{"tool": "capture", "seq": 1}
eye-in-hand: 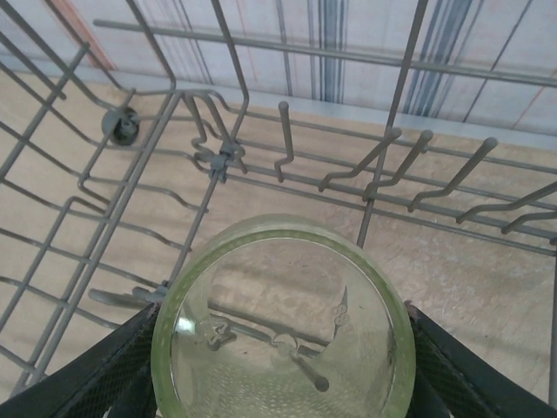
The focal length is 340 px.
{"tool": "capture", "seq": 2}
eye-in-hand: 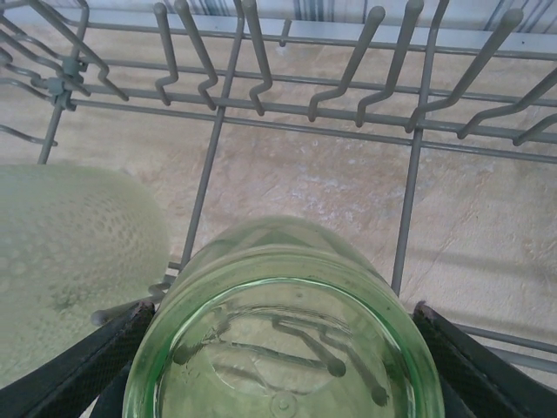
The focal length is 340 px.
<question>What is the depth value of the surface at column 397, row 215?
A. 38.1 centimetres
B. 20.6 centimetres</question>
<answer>B</answer>
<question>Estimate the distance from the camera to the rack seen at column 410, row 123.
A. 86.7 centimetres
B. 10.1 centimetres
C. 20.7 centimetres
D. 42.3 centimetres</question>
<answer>C</answer>
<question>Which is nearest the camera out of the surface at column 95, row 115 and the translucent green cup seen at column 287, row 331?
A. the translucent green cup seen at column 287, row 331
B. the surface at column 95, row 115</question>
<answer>A</answer>
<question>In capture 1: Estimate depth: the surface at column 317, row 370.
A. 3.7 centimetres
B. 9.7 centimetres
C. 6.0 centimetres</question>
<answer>B</answer>
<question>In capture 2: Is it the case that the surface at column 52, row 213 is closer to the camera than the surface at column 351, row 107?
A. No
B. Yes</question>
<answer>B</answer>
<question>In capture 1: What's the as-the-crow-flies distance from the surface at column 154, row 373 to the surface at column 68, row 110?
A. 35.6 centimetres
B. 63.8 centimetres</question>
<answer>A</answer>
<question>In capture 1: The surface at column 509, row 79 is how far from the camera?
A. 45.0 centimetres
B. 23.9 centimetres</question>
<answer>B</answer>
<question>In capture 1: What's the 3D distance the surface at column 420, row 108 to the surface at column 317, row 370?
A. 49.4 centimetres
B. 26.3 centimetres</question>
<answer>B</answer>
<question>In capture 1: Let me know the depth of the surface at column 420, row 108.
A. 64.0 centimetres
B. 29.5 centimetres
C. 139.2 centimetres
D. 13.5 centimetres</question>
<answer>B</answer>
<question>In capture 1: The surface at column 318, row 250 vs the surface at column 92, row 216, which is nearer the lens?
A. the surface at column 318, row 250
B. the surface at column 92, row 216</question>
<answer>A</answer>
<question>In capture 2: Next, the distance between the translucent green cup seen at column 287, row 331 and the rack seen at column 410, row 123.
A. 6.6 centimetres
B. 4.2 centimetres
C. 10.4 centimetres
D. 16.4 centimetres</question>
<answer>D</answer>
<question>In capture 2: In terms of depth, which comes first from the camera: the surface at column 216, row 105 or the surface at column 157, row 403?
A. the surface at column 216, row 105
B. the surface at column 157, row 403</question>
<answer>B</answer>
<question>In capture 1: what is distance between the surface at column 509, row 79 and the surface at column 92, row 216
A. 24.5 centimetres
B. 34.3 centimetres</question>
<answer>B</answer>
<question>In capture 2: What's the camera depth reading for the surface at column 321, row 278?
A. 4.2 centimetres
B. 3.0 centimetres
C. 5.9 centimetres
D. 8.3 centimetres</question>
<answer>D</answer>
